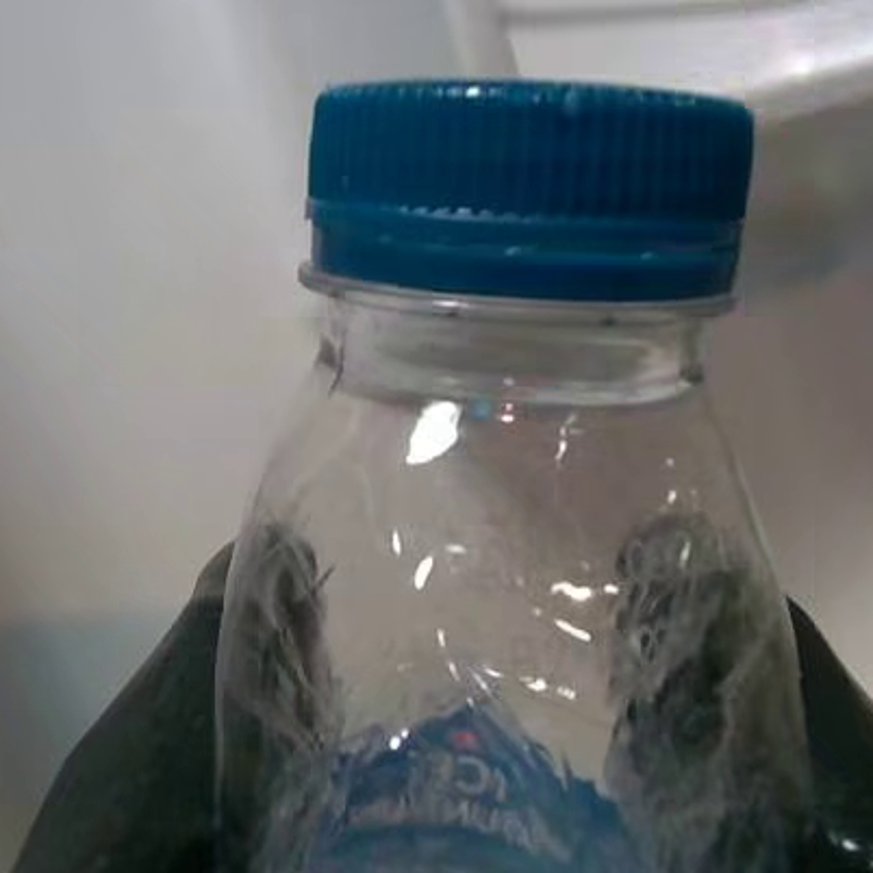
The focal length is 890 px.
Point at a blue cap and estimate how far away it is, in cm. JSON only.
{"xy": [463, 187], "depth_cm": 6.0}
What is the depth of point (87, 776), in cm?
6.4
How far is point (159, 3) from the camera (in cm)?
16.9
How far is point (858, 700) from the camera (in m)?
0.070
